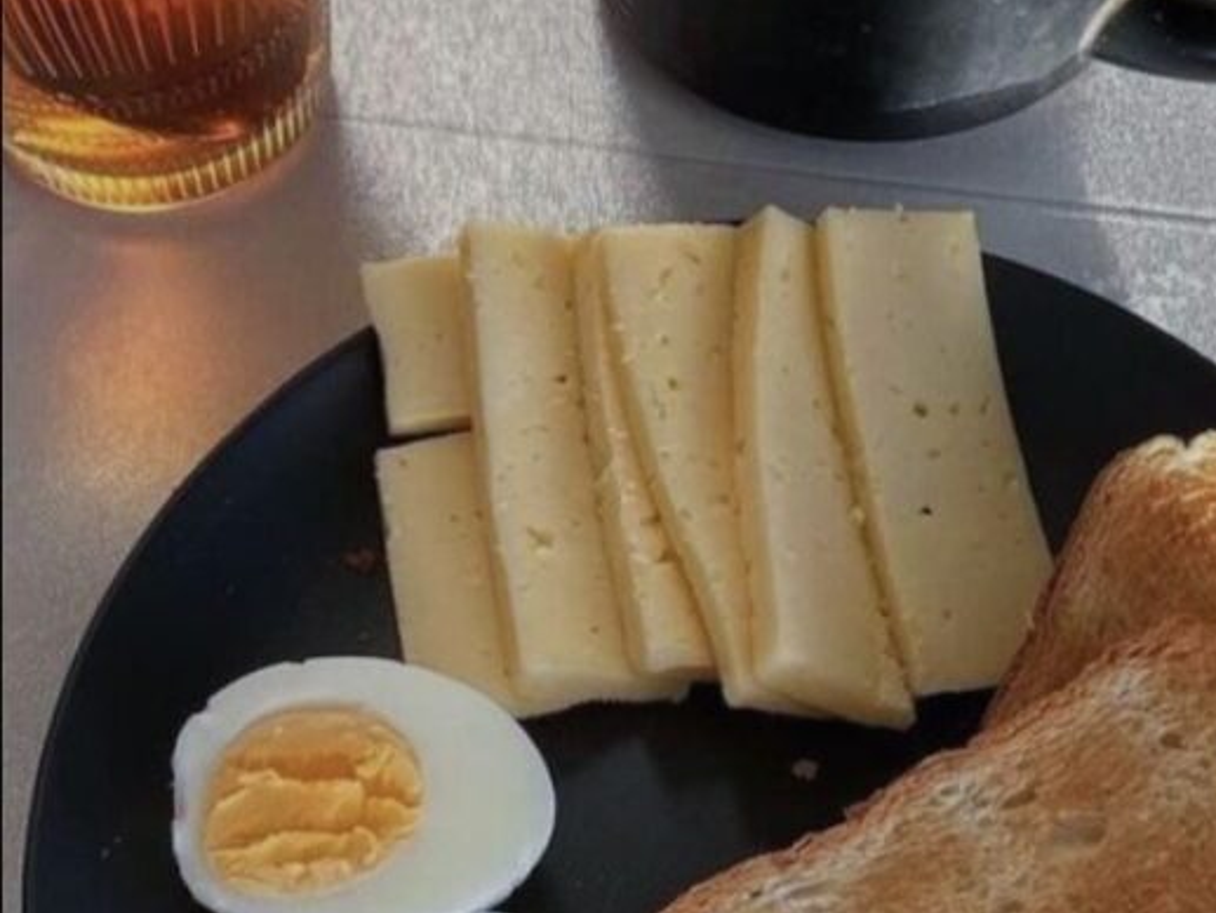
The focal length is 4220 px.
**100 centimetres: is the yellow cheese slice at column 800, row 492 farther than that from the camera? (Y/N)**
N.

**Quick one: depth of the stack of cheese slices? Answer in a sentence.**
From the viewpoint of this photo, the stack of cheese slices is 61.4 centimetres away.

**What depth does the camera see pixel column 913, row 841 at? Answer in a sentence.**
Pixel column 913, row 841 is at a depth of 57.7 centimetres.

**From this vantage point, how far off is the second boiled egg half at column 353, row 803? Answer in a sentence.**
From the lens, the second boiled egg half at column 353, row 803 is about 57.8 centimetres away.

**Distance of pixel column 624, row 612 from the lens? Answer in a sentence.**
From the look of it, pixel column 624, row 612 is 60.5 centimetres from the camera.

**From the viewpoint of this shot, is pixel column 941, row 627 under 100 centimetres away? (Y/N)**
Y.

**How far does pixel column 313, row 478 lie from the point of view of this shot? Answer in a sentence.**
Pixel column 313, row 478 has a depth from the camera of 62.3 centimetres.

